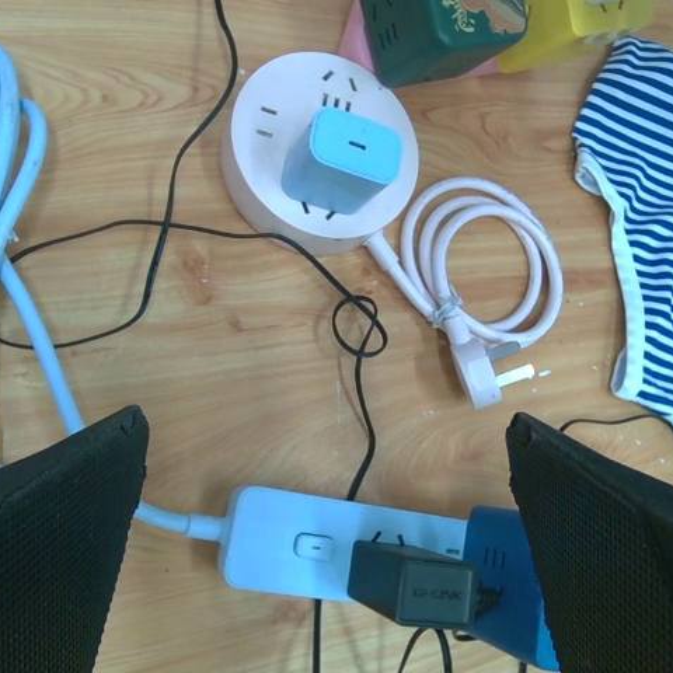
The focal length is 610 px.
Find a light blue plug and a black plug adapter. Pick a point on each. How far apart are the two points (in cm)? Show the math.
Light blue plug: pixel (342, 164), depth ≈ 25.8 cm
Black plug adapter: pixel (417, 585), depth ≈ 23.1 cm
Gap across the image ≈ 17.1 cm
Depth gap = 25.8 − 23.1 = 2.7 cm
Straight-line distance = √(gap across the image² + depth gap²) = √(17.1² + 2.7²) = 17.3 cm
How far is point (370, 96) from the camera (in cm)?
31.7
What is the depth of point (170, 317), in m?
0.293
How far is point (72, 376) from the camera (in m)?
0.275
